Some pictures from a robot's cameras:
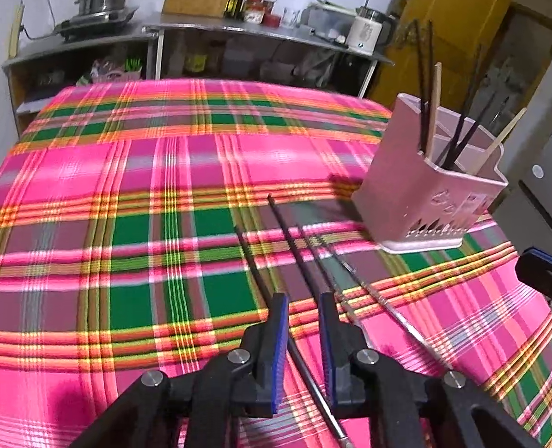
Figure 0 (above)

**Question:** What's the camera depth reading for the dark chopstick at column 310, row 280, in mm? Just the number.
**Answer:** 241

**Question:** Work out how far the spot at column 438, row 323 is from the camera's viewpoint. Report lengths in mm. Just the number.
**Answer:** 232

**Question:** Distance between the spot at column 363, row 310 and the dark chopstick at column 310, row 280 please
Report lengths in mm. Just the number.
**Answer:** 53

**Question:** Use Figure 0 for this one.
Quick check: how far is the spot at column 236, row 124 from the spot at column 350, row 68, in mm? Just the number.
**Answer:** 1416

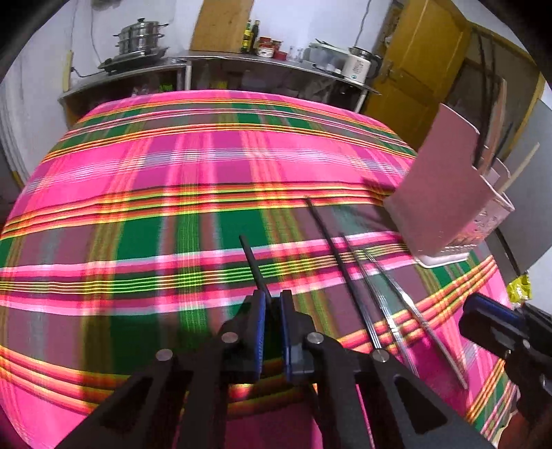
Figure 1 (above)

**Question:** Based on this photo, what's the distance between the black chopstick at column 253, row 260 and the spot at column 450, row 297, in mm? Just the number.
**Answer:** 208

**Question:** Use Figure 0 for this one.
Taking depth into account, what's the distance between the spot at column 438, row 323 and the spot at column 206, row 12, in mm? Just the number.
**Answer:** 1560

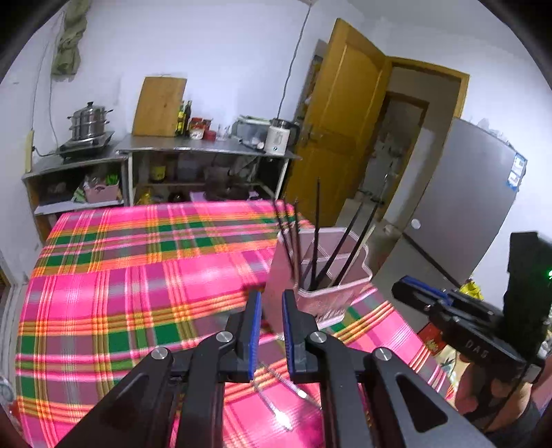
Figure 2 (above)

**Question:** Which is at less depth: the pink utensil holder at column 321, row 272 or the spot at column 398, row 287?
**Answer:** spot at column 398, row 287

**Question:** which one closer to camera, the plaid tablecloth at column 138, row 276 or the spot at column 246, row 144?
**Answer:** plaid tablecloth at column 138, row 276

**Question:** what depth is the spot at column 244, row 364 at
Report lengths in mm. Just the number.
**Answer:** 70

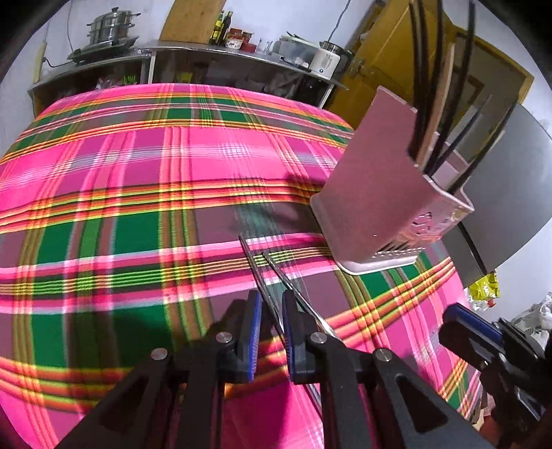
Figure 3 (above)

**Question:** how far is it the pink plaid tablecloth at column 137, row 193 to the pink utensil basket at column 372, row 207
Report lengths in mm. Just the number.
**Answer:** 193

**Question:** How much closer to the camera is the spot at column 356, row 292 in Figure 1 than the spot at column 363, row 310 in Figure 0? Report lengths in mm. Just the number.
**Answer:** 85

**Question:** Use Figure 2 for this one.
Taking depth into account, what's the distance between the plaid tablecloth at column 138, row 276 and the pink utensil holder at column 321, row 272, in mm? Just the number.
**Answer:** 317

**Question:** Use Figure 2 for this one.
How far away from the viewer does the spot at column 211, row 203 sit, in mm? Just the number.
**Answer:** 616

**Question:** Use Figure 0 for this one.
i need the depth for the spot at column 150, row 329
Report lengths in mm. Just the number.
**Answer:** 182

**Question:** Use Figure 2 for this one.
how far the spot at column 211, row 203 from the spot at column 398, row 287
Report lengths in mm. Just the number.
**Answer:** 566

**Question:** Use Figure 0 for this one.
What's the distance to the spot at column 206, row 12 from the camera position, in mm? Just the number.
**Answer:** 1118

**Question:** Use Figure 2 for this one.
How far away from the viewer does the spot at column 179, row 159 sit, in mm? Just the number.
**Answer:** 1321

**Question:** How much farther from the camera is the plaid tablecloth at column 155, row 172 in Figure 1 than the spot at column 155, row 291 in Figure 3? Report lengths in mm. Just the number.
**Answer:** 52

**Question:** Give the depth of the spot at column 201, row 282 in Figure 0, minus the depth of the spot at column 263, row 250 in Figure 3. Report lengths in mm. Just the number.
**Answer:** 54

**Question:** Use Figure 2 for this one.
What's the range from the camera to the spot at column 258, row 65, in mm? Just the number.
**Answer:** 1221

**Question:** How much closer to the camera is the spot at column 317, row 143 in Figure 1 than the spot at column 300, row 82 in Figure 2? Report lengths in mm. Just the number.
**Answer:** 1186

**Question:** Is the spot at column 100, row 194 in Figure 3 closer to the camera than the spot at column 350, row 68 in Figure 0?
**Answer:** yep

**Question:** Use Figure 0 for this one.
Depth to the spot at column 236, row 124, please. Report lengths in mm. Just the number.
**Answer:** 395

